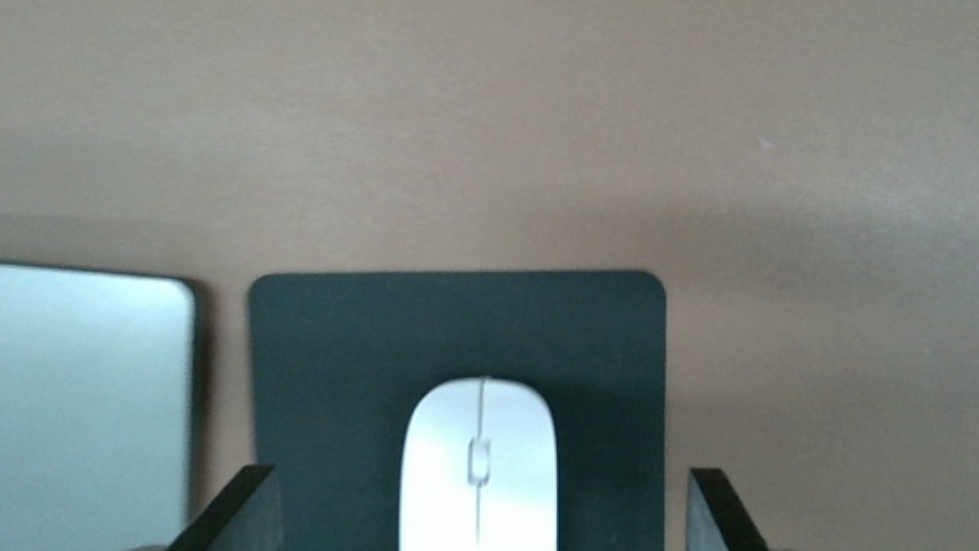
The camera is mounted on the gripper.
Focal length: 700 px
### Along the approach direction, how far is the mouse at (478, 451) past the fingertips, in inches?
3.7 in

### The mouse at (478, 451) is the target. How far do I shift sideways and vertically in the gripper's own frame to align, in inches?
left 0.3 in, down 0.9 in

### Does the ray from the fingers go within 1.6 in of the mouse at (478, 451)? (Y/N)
Y

